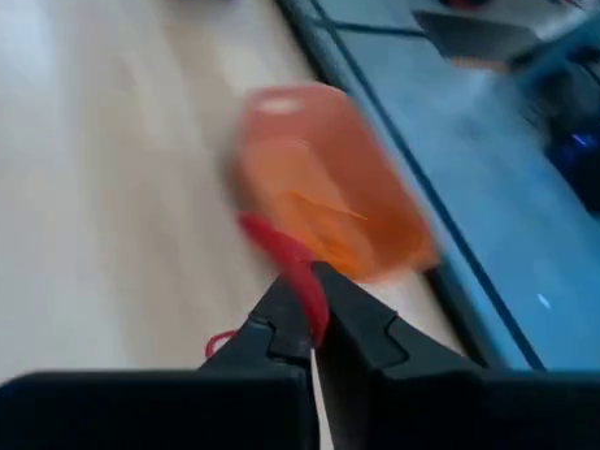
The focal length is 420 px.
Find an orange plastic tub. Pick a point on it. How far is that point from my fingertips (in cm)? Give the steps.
Where the fingertips would meet: at (304, 287), depth ≈ 10.9 cm
Orange plastic tub: at (325, 189), depth ≈ 35.3 cm
Forward = object depth - fingertip depth = 35.3 - 10.9 = 24.4 cm
Right of the fingertips ≈ 4.1 cm
Down from the fingertips ≈ -4.0 cm
Total distance = √(forward² + right² + down²) = √(24.4² + 4.1² + (-4.0)²) = 25.1 cm
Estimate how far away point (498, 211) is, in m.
1.881
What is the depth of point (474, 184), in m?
1.915
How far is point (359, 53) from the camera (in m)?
2.062
